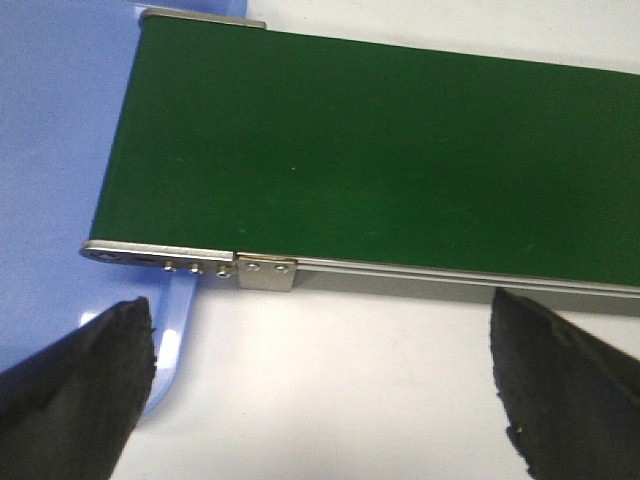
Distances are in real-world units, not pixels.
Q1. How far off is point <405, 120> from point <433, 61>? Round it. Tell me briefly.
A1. ~0.05 m

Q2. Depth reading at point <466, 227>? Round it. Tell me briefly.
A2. About 0.28 m.

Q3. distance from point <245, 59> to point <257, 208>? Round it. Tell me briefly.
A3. About 0.10 m.

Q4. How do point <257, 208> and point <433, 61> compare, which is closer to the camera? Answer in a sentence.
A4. Point <257, 208> sits closer.

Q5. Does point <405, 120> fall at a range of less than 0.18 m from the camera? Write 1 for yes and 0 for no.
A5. 0

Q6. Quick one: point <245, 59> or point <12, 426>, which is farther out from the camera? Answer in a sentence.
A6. Point <245, 59> is the more distant one.

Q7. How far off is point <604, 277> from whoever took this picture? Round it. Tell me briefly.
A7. 0.28 m from the camera.

